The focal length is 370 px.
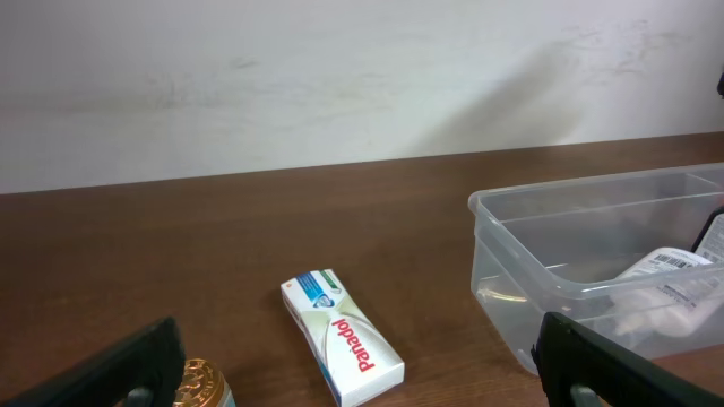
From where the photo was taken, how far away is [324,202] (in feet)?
1.689

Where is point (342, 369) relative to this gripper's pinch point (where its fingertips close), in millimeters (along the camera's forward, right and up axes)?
(157, -14, -80)

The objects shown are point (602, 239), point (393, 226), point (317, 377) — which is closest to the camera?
point (317, 377)

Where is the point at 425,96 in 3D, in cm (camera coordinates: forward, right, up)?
(60.5, 10.3, 17.8)

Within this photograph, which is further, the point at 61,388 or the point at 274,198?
the point at 274,198

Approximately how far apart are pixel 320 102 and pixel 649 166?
1.833 ft

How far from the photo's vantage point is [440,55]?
0.580m

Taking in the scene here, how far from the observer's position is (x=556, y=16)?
0.588m

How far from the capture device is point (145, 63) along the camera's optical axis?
50.1 centimetres

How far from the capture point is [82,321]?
1.080 ft

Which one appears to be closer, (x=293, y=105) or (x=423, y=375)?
(x=423, y=375)

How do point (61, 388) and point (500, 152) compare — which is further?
point (500, 152)

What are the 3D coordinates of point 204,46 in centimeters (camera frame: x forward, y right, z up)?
(50.6, -22.1, 21.9)

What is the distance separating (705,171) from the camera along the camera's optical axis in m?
0.367

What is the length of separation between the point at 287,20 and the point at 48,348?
461 mm

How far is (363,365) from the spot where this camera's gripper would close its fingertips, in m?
0.177

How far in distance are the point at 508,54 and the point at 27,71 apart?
2.282 ft

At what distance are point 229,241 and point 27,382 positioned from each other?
0.206 meters

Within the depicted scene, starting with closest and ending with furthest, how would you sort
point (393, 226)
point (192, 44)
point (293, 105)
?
point (393, 226) < point (192, 44) < point (293, 105)

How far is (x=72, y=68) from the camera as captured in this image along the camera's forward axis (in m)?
0.486

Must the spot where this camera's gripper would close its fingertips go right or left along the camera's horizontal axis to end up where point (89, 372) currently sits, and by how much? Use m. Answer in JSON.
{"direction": "left", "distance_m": 0.049}

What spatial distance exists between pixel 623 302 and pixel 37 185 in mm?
738

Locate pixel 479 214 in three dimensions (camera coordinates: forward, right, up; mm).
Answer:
(303, 95, -8)

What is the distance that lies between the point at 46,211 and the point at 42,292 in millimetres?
195

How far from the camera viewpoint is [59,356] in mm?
297

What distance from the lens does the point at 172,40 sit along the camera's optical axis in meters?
0.495

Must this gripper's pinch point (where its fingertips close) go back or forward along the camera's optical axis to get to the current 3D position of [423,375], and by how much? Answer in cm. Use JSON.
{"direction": "forward", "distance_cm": 18.4}
